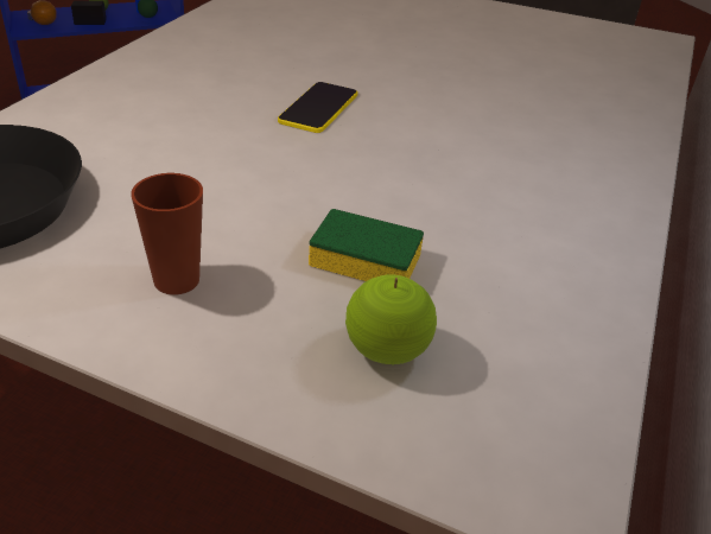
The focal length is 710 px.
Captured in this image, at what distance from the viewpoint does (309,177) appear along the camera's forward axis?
3.037 feet

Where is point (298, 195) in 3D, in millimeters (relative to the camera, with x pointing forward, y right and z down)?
(891, -72, -90)

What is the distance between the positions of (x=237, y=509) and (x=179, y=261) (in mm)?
724

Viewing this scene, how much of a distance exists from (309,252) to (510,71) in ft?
2.13

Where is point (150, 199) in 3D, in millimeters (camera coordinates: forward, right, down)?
(704, -206, -67)

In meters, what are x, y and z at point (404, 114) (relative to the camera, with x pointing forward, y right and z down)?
(1.085, 0.073, -0.232)

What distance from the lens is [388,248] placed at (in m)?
0.76

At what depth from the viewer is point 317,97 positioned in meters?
1.09

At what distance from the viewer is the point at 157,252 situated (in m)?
0.69

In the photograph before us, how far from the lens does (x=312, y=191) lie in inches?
35.41

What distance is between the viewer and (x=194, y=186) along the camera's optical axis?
2.296ft

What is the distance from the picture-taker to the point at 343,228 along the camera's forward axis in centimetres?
78.2

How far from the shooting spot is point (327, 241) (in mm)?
762

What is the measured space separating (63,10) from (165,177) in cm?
201.5

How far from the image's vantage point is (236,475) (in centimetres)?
132.9
